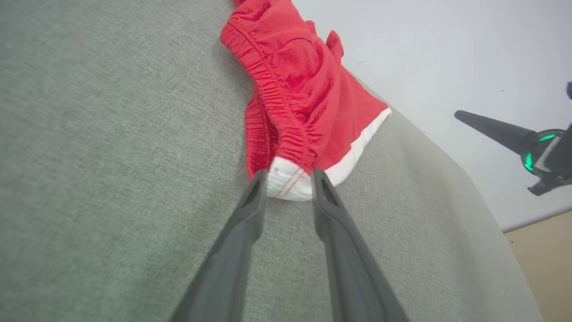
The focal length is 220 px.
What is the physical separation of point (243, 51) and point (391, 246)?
0.692ft

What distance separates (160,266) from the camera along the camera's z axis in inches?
4.06

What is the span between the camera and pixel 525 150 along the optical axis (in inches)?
8.18

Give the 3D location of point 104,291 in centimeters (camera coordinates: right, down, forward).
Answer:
(-7.7, 5.1, 8.8)

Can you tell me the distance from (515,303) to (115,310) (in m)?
0.517

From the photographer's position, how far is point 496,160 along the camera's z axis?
76.5 centimetres

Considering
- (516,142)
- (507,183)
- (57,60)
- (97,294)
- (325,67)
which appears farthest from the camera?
(507,183)

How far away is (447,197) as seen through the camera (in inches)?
13.11

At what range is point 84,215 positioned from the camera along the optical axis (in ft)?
0.312

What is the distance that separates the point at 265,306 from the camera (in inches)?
4.70

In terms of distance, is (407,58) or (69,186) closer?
(69,186)

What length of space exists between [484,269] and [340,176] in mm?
292

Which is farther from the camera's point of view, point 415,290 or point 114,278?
point 415,290

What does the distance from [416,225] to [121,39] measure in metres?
0.310

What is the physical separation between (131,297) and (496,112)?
3.070 ft

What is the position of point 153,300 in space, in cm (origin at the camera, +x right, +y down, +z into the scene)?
(-6.0, 5.9, 9.6)

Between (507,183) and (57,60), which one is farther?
(507,183)

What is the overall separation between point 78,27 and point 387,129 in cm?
34.6

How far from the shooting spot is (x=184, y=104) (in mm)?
144

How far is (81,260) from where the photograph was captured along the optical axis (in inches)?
3.48

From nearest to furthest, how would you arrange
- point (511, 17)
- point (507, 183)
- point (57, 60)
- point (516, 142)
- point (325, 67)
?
point (57, 60) → point (325, 67) → point (516, 142) → point (511, 17) → point (507, 183)

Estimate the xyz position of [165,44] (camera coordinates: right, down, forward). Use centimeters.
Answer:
(-8.9, -9.4, 15.7)

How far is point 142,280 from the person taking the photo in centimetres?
9.7
